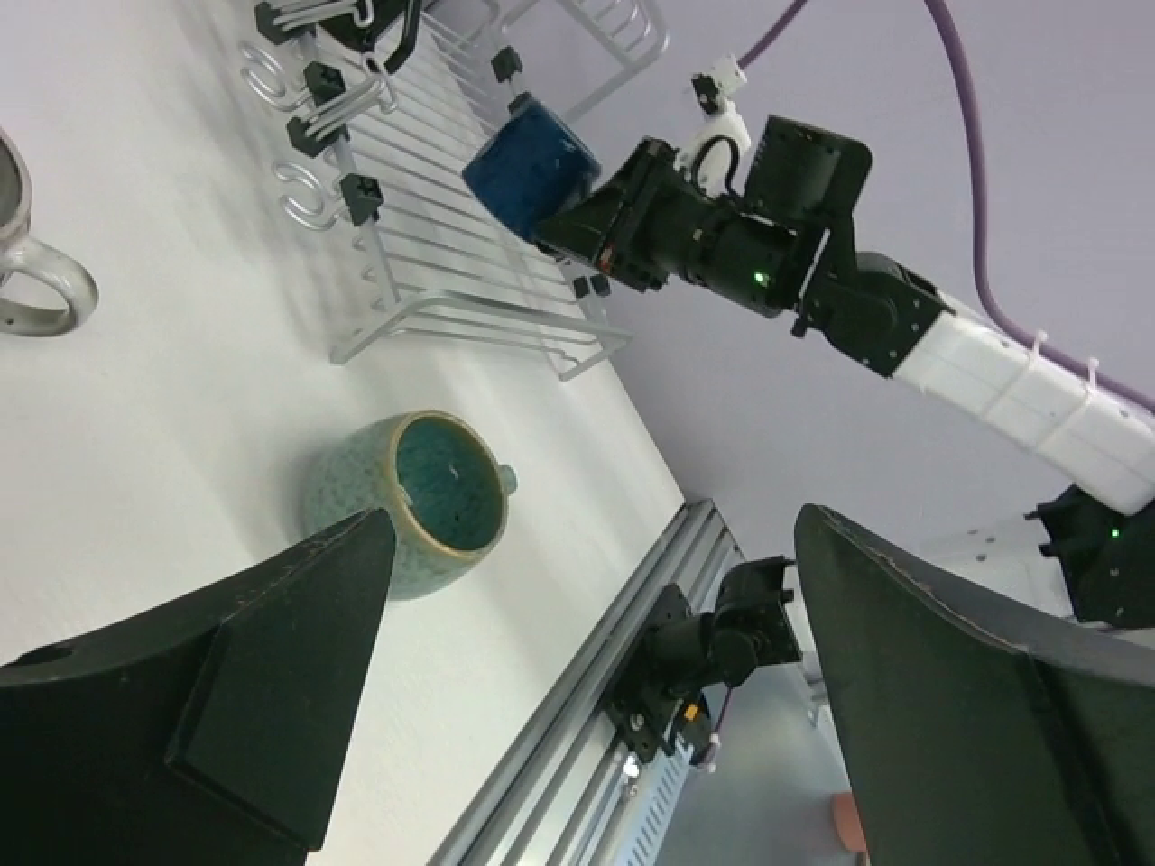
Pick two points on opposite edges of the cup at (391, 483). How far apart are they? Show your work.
Actual span ≈ 10.1 cm
Opposite edges: (347, 439), (473, 565)
Span in pixels = sqrt((473 - 347)^2 + (565 - 439)^2) = 178 px
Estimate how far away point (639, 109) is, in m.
0.805
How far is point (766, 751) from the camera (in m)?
0.776
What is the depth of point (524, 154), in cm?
51.4
